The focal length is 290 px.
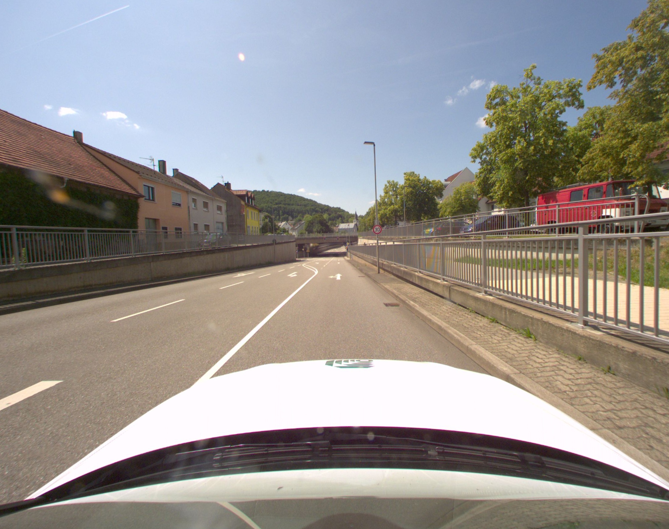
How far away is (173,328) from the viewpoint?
250 inches

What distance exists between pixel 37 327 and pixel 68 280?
5269 mm

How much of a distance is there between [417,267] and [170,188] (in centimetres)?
2854

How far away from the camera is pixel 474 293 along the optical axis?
617 centimetres

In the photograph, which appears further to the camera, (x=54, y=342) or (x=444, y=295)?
(x=444, y=295)

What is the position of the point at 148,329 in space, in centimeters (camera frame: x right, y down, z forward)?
(-385, 132, 635)

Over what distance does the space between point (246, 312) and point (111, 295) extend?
714cm

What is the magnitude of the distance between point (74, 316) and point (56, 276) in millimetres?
4018

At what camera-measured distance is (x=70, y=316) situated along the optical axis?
7.71 meters

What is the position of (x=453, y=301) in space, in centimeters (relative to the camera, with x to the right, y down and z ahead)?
(299, 90, 726)

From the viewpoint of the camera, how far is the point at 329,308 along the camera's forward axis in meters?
8.06

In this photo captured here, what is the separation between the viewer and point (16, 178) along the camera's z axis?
15.0 m

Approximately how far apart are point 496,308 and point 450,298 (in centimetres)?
226

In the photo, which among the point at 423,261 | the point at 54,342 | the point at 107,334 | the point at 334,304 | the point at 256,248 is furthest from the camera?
the point at 256,248

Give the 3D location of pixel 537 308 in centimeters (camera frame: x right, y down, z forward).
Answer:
(326, 69, 461)

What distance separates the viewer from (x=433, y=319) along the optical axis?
5.90 m

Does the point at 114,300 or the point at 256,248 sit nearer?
the point at 114,300

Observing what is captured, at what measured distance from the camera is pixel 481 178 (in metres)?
18.9

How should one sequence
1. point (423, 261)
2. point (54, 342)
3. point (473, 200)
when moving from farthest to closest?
point (473, 200) > point (423, 261) > point (54, 342)

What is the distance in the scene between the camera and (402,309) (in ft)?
25.6

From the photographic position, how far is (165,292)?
12078 mm

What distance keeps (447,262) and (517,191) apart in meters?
13.9

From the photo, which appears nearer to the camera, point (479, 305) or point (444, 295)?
point (479, 305)
